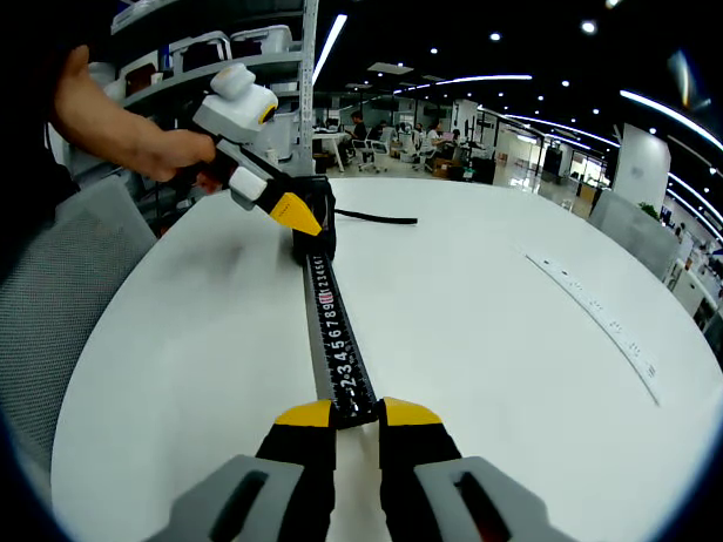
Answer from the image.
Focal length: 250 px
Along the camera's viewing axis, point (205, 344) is 16cm out.
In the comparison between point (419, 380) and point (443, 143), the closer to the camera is point (419, 380).
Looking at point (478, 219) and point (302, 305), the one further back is point (478, 219).
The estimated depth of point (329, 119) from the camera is 472cm.
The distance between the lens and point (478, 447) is 11cm.
